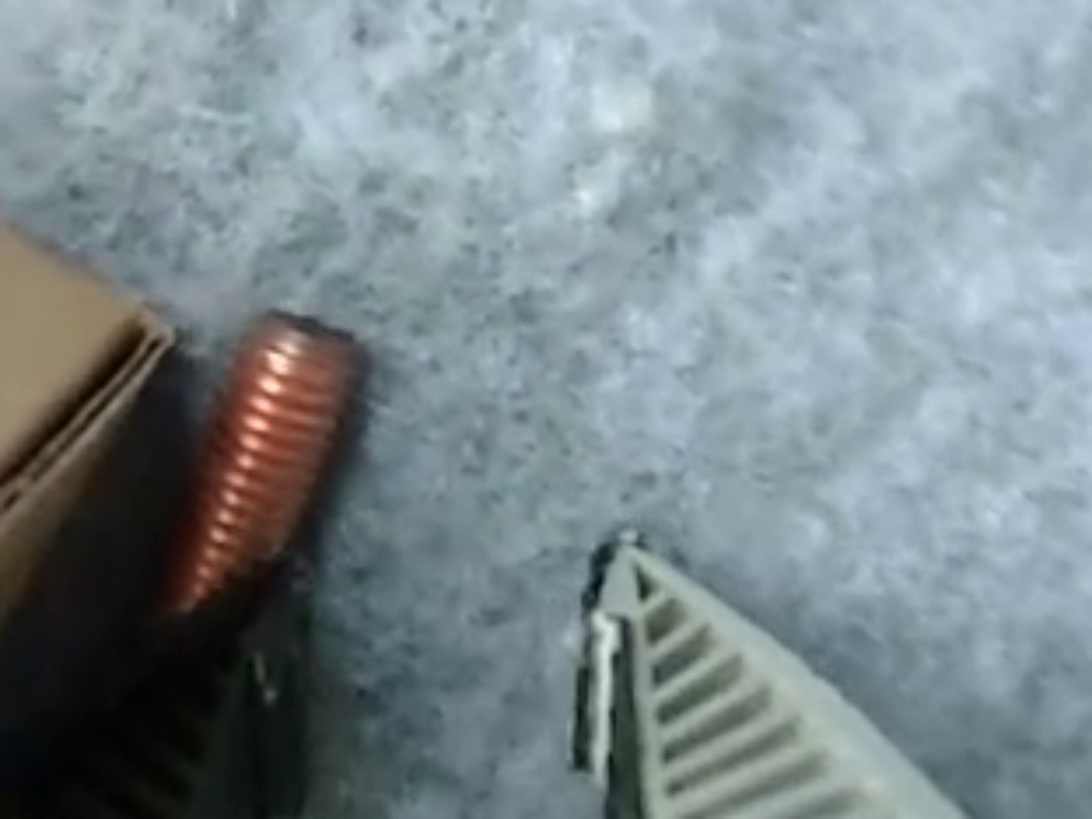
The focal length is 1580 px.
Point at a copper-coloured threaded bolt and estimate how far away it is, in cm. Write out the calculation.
Pixel: (288, 393)
Endpoints: (212, 592), (315, 324)
Size in the image = √((315 − 212)² + (592 − 324)²) = 287 px
Physical size ≈ 2.3 cm
Distance from the camera = focal length × physical size ÷ size in the image = 1580 × 2.3 ÷ 287 = 12.7 cm
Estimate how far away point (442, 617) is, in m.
0.128
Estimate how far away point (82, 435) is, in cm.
10.2
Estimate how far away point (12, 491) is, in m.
0.091
